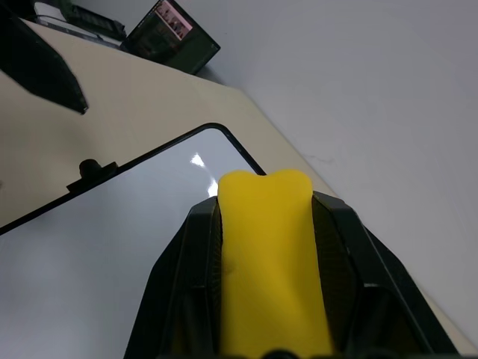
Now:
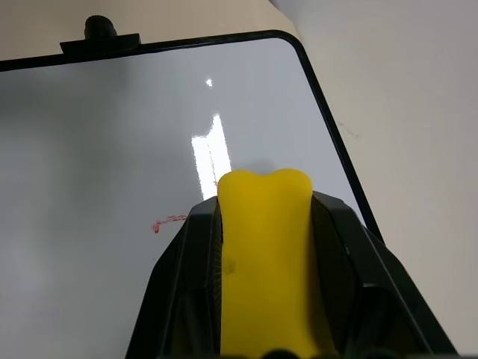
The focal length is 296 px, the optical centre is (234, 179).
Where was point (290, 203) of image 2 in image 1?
moved
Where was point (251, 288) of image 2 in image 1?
moved
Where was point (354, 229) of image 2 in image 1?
on the gripper
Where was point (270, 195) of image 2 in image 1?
moved
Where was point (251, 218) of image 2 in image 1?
moved
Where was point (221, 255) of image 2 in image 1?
on the gripper
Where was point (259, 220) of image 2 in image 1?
moved
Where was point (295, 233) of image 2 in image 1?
moved
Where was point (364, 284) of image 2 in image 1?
on the gripper
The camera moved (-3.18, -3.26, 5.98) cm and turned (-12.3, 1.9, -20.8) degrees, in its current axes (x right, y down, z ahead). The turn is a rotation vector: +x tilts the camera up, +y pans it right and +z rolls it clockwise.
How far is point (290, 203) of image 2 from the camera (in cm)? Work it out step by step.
Match in image 1: it moved, so can't triangulate
Depth ≈ 9.3 cm
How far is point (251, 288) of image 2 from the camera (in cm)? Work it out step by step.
Match in image 1: it moved, so can't triangulate
Depth ≈ 8.0 cm
